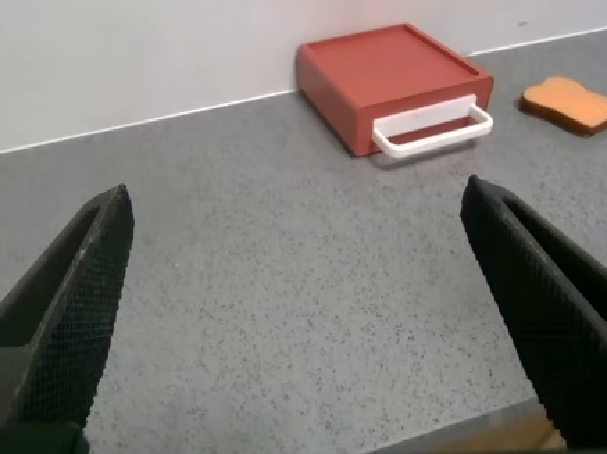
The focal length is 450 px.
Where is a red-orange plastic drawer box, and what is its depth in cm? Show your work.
Position in the image: (397, 92)
Opposite edges: (317, 108), (487, 73)
Apparent size = sqrt((487 - 317)**2 + (108 - 73)**2) = 174 px
Real size ~ 22.8 cm
Depth = focal length * real size / apparent size = 450 * 22.8 / 174 = 59.0 cm
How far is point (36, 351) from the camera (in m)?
0.071
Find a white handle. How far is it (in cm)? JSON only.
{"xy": [400, 124], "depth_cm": 57.9}
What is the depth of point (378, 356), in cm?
39.5
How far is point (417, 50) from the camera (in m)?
0.661
